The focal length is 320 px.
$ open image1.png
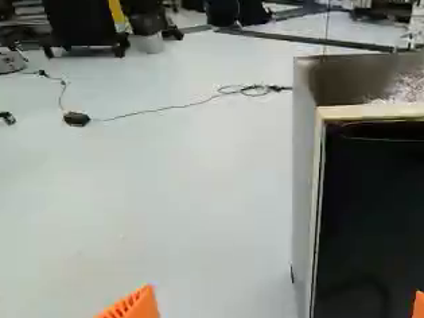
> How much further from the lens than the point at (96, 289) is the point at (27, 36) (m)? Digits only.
3.72
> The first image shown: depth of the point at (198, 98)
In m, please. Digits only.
3.01
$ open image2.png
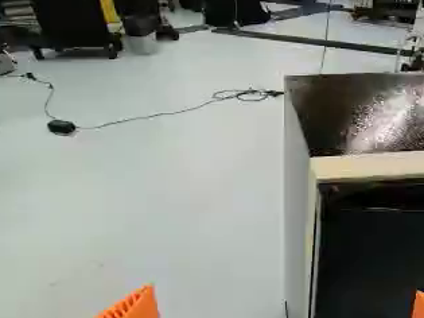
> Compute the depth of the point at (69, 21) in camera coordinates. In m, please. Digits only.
4.13
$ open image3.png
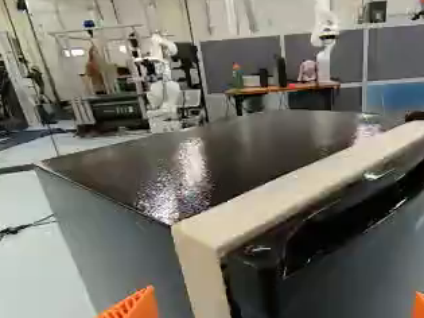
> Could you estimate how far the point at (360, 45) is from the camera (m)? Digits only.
3.42
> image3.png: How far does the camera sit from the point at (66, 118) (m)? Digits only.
7.23
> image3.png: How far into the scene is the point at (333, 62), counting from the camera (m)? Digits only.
3.48
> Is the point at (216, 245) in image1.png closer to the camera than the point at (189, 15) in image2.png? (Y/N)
Y
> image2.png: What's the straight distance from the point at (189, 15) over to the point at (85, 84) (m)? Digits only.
3.11
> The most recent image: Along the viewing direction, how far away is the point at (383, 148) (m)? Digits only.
0.32
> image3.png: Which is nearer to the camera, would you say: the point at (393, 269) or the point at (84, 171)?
point at (393, 269)
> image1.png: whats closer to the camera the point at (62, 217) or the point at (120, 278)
point at (120, 278)
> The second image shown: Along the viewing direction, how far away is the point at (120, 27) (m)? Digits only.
4.58
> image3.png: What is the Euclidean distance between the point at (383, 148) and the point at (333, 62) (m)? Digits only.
3.50
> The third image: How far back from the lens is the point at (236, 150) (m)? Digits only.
0.39
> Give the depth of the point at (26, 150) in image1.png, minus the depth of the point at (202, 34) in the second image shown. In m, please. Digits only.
-2.95
